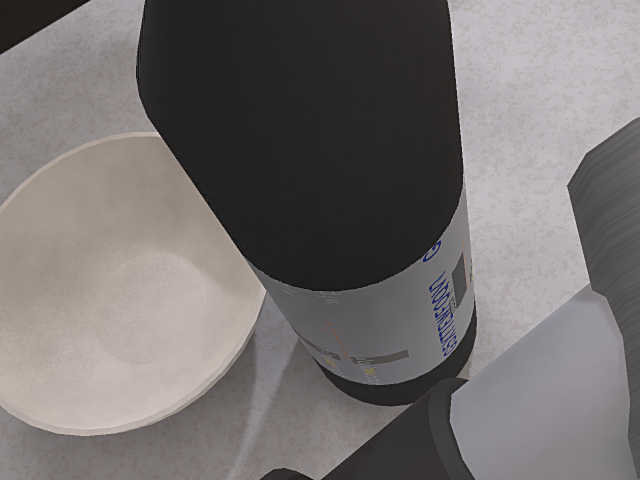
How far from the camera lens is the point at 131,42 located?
1.811ft

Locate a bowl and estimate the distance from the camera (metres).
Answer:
(116, 290), 0.467 metres

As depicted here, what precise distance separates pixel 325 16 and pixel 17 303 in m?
0.324

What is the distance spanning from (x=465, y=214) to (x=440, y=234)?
1.19 inches

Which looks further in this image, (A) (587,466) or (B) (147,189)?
(B) (147,189)

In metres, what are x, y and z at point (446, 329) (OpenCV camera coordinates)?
(0.053, 0.038, 0.347)

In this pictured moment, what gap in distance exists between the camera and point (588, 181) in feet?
0.624

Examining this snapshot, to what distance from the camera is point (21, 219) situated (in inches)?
17.88

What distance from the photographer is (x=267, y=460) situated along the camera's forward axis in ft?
1.353

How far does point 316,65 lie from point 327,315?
0.127 m

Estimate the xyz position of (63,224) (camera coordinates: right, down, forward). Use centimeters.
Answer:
(-14.6, -0.9, 46.8)

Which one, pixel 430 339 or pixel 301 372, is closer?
pixel 430 339

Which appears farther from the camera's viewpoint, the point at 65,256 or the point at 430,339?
the point at 65,256

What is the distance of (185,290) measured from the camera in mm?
458

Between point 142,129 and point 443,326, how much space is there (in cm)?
26.3

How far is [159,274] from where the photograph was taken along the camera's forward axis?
46.6 cm

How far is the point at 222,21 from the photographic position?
18.4 centimetres

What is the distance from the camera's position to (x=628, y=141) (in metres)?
0.180
